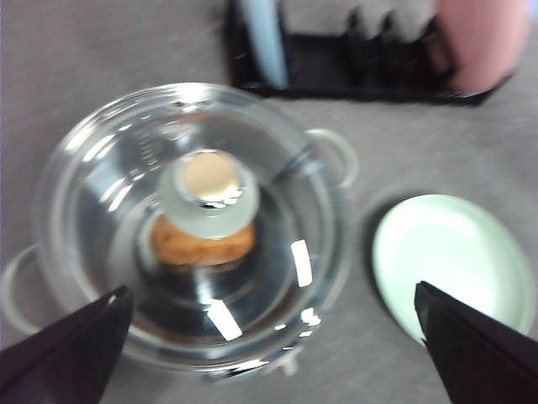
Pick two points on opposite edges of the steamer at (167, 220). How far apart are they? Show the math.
Physical size ≈ 24.8 cm
Edge pixels: (39, 188), (349, 266)
Size in pixels = √((349 − 39)² + (266 − 188)²) = 320 px
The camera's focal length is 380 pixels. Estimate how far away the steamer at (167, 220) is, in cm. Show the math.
Distance from the camera = focal length × physical size ÷ size in pixels = 380 × 24.8 ÷ 320 = 29.4 cm
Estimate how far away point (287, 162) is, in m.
0.379
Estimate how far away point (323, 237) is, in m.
0.340
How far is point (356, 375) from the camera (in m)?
0.413
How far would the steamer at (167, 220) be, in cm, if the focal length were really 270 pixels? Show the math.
Distance from the camera = focal length × physical size ÷ size in pixels = 270 × 24.8 ÷ 320 = 20.9 cm
